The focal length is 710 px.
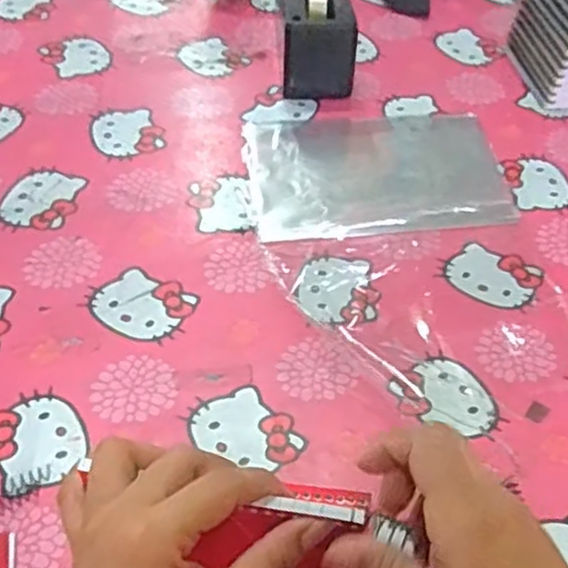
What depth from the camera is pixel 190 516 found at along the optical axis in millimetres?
278

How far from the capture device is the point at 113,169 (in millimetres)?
746

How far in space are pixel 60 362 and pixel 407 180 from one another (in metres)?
0.39

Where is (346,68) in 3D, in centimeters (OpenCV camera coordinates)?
(7.0, -23.7, 80.1)

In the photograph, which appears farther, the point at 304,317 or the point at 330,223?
the point at 330,223

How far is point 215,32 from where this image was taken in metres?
0.93

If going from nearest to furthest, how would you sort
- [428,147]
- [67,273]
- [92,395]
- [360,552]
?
[360,552], [92,395], [67,273], [428,147]

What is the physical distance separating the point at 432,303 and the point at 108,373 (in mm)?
287

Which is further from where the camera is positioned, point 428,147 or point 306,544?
point 428,147

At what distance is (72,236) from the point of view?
2.237 feet

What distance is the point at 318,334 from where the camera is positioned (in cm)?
60.7

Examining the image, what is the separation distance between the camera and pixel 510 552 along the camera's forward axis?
9.93 inches

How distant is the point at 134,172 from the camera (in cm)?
74.3

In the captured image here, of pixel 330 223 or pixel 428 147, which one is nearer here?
pixel 330 223

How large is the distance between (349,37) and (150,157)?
0.25 m

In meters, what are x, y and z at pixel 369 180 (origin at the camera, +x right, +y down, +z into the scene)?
(0.089, -0.106, 0.738)

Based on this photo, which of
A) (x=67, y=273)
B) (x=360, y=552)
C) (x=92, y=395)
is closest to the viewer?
(x=360, y=552)

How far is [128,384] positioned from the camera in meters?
0.57

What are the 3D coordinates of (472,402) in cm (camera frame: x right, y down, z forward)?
(15.3, 9.7, 56.4)

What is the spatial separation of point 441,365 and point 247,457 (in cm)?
18.3

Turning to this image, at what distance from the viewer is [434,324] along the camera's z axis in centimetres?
62.0

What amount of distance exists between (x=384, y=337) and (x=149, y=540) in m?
0.37

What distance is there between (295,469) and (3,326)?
28.2 cm
